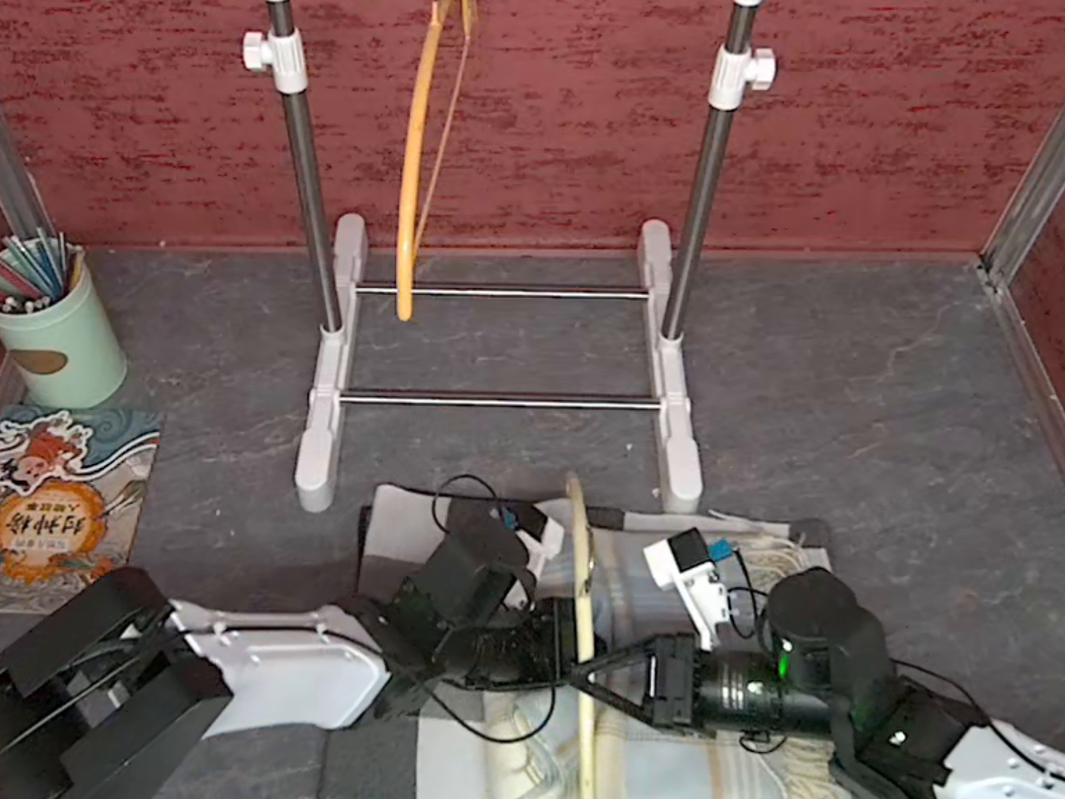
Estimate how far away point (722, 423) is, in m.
1.078
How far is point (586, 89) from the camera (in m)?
1.084
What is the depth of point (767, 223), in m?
1.244
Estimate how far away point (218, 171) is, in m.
1.177
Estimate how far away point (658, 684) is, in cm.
72.0
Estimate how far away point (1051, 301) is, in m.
1.185
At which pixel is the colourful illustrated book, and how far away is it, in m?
(45, 482), 1.017 m
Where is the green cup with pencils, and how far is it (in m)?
(36, 287), 1.039 m
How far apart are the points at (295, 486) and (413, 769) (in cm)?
28.7
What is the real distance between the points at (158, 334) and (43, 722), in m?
0.766
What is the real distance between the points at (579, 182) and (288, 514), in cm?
51.4
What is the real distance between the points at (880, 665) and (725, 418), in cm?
45.3
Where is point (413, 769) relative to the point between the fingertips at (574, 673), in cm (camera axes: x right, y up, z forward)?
-12.8, -10.3, 6.9
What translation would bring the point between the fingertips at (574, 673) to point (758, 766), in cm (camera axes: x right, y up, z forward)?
15.6, -9.3, 5.2
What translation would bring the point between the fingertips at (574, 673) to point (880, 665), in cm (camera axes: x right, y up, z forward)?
18.6, 4.6, -12.6
